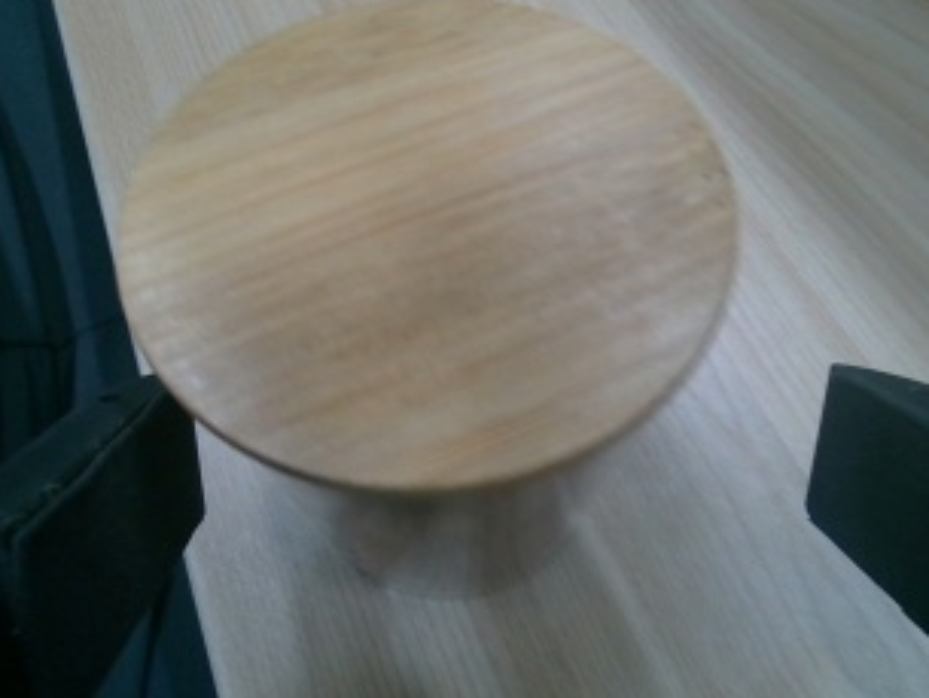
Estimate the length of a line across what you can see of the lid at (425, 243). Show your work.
Real span: about 6.6 cm
Edge pixels: (117, 243), (735, 243)
Apparent span = 735 - 117 = 618 px
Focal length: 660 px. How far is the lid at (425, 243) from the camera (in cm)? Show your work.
Distance = focal length * real span / apparent span = 660 * 6.6 / 618 = 7.0 cm
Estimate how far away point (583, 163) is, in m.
0.073
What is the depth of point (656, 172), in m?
0.072
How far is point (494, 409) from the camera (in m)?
0.061
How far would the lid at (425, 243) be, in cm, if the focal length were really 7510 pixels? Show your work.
Distance = focal length * real span / apparent span = 7510 * 6.6 / 618 = 80.2 cm
